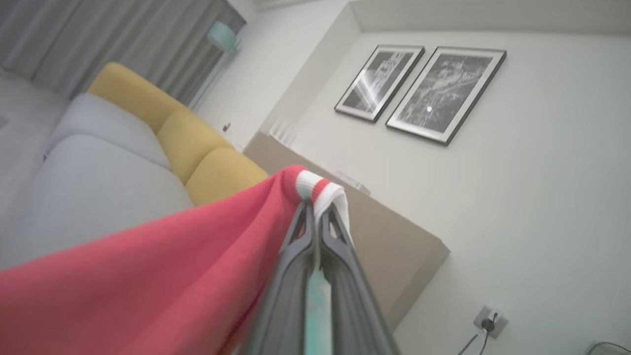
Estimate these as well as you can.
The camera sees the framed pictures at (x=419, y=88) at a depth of 1.45m.
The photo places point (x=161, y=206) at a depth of 0.92m.
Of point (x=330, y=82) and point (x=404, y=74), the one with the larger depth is point (x=330, y=82).
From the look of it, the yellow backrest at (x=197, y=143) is 1.64m from the camera.
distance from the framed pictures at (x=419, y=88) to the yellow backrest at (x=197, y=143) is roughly 1.48m
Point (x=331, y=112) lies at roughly 1.86m from the camera.
